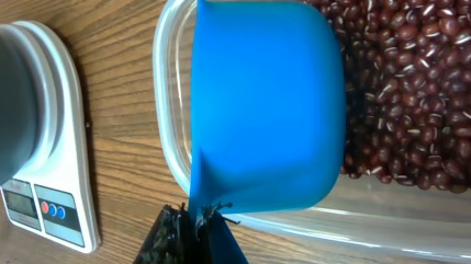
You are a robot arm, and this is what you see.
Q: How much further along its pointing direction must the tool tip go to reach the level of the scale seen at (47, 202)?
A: 20.2 centimetres
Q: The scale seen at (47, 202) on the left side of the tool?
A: yep
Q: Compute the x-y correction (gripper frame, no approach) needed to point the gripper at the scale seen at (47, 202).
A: left by 15.1 centimetres, then down by 16.8 centimetres
